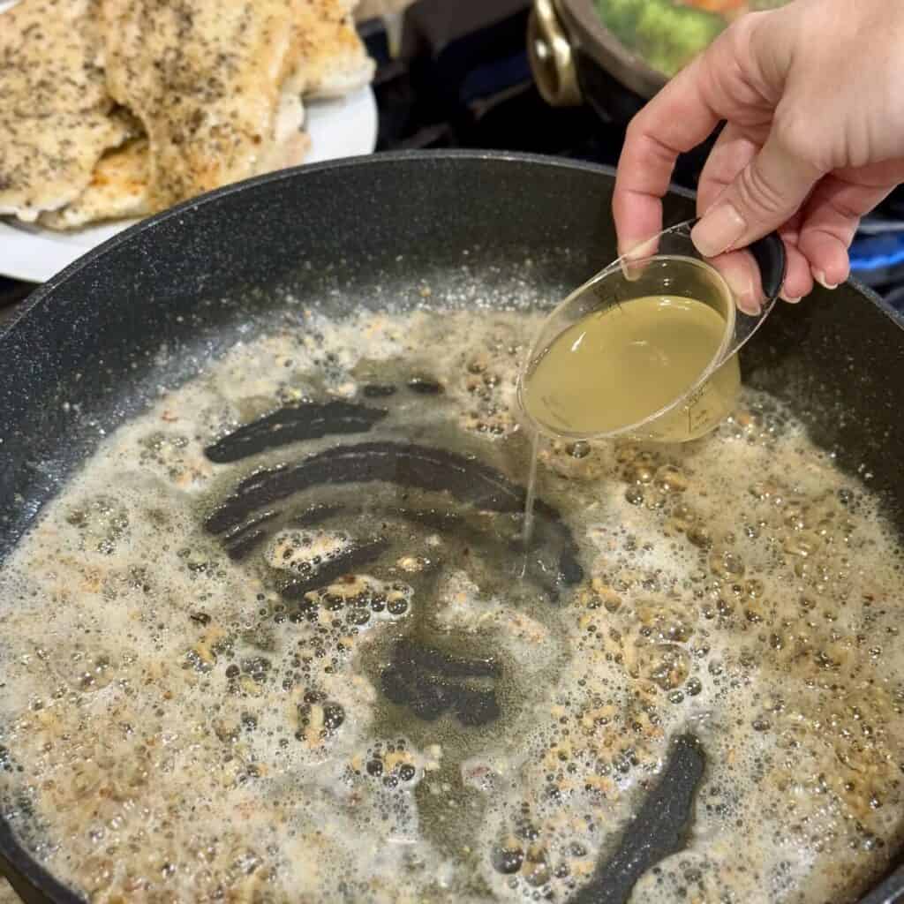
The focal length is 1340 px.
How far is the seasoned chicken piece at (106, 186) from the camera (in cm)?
43.6
